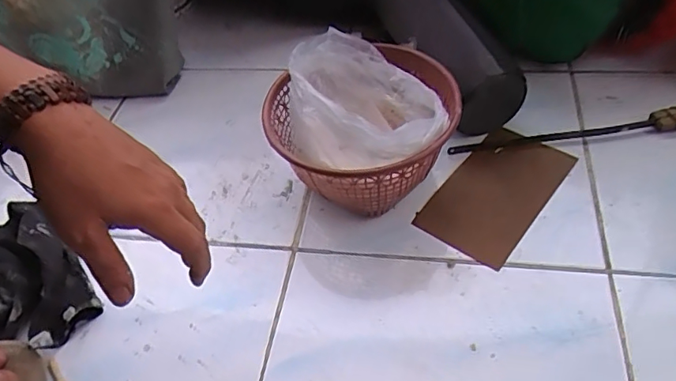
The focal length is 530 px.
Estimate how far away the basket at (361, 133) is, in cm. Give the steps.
Edge pixels: (282, 73), (434, 164)
Actual size ≈ 19.0 cm
Apparent size = √((434 − 282)² + (164 − 73)²) = 177 px
Distance = focal length × actual size / apparent size = 530 × 19.0 / 177 = 56.9 cm
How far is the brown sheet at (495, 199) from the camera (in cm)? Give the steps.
Edge pixels: (544, 144), (465, 255)
Actual size ≈ 14.8 cm
Apparent size = √((544 − 465)² + (255 − 144)²) = 136 px
Distance = focal length × actual size / apparent size = 530 × 14.8 / 136 = 57.7 cm
